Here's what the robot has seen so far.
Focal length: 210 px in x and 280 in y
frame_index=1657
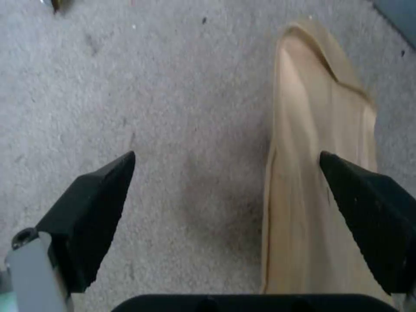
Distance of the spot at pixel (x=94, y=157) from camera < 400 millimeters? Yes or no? yes
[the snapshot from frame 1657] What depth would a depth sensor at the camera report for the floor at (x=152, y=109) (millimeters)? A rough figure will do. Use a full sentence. From the lens, the floor at (x=152, y=109) is about 203 millimeters away.
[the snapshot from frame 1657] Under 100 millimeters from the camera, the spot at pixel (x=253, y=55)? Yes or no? no
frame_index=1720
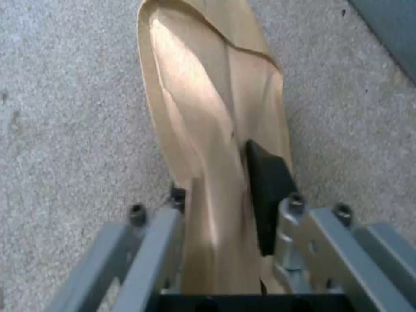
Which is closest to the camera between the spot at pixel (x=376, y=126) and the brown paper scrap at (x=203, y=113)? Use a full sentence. Comparing the spot at pixel (x=376, y=126) and the brown paper scrap at (x=203, y=113), the smaller distance from the camera belongs to the brown paper scrap at (x=203, y=113).
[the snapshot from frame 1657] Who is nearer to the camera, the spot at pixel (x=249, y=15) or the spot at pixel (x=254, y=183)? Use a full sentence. Depth-wise, of the spot at pixel (x=249, y=15) and the spot at pixel (x=254, y=183), the nearer is the spot at pixel (x=254, y=183).
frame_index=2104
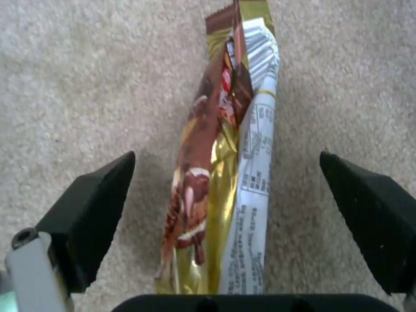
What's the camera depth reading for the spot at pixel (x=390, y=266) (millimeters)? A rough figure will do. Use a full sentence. The image puts the spot at pixel (x=390, y=266) at a depth of 76 millimeters.
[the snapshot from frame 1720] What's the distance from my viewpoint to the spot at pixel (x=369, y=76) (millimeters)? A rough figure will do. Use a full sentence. The image puts the spot at pixel (x=369, y=76) at a depth of 155 millimeters.
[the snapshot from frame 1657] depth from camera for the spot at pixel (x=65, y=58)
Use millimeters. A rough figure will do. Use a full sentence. The range from the camera to the spot at pixel (x=65, y=58) is 225 millimeters.
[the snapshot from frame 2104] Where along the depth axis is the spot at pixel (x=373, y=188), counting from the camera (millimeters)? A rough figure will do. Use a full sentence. The camera's distance to the spot at pixel (x=373, y=188) comes out to 85 millimeters.
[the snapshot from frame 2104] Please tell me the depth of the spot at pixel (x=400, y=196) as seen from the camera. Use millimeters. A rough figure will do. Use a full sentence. Looking through the camera, the spot at pixel (x=400, y=196) is about 81 millimeters away.
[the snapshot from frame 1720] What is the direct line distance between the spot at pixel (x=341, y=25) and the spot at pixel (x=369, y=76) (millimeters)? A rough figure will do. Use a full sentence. The 3D distance between the spot at pixel (x=341, y=25) and the spot at pixel (x=369, y=76) comes to 37 millimeters.
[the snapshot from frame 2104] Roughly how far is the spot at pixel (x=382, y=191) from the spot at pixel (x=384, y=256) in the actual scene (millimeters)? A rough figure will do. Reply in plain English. Straight-line distance, the spot at pixel (x=382, y=191) to the spot at pixel (x=384, y=256): 19 millimeters.
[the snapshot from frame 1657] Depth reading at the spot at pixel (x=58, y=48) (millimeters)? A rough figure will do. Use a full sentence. Relative to the camera, the spot at pixel (x=58, y=48) sits at a depth of 230 millimeters.
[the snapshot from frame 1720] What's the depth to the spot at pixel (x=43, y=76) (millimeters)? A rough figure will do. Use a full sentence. The distance between the lens and the spot at pixel (x=43, y=76) is 155 millimeters.
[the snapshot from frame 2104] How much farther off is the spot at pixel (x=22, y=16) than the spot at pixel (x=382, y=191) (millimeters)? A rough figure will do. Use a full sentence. The spot at pixel (x=22, y=16) sits deeper in the scene than the spot at pixel (x=382, y=191), by 69 millimeters.
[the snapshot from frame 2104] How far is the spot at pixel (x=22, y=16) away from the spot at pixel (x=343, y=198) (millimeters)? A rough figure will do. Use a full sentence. The straight-line distance between the spot at pixel (x=22, y=16) and the spot at pixel (x=343, y=198) is 227 millimeters.
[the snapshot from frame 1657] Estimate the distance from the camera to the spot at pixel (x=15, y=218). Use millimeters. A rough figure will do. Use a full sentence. Relative to the camera, the spot at pixel (x=15, y=218) sits at a depth of 187 millimeters.
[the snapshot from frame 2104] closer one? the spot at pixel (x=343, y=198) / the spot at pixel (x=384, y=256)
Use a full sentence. Of the spot at pixel (x=343, y=198) and the spot at pixel (x=384, y=256), the lower depth value goes to the spot at pixel (x=384, y=256).
